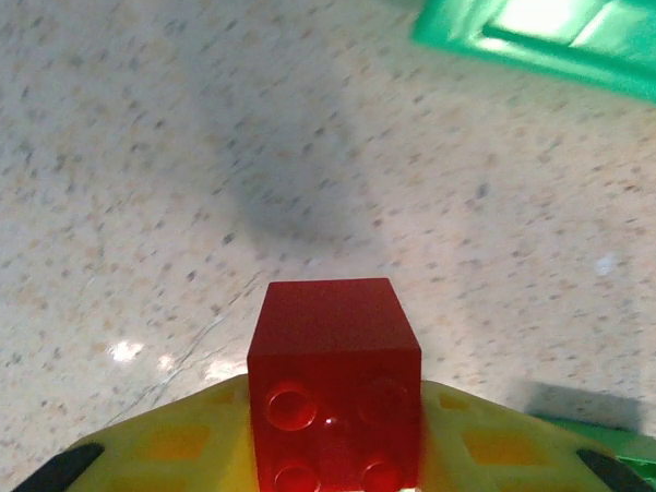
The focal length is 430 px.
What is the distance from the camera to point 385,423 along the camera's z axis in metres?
0.080

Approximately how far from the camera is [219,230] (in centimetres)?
15.0

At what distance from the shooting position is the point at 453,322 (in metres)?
0.169

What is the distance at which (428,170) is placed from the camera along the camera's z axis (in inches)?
6.09

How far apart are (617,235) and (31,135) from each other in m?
0.218

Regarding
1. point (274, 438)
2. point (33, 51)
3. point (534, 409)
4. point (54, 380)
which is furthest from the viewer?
point (534, 409)

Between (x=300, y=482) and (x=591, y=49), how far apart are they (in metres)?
0.136

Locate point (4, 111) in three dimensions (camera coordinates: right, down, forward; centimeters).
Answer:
(-10.3, -4.3, 13.4)

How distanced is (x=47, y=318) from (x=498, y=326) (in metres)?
0.170

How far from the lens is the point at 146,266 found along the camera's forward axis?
0.491 ft

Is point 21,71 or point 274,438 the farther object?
point 21,71

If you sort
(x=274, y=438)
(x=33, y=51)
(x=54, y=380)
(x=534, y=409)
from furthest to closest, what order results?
(x=534, y=409) → (x=54, y=380) → (x=33, y=51) → (x=274, y=438)

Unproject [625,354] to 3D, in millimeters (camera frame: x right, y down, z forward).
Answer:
(130, 47, 182)

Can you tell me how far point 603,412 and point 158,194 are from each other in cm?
20.7

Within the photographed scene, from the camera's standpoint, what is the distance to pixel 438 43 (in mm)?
119

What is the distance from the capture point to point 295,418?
3.08 inches

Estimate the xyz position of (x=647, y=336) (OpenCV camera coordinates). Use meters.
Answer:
(0.139, 0.039, 0.181)

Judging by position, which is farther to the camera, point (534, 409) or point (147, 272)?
point (534, 409)

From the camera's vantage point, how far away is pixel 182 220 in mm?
148

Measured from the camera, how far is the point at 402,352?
0.261ft

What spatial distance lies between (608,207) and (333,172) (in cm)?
11.1

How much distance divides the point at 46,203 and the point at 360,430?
0.417ft
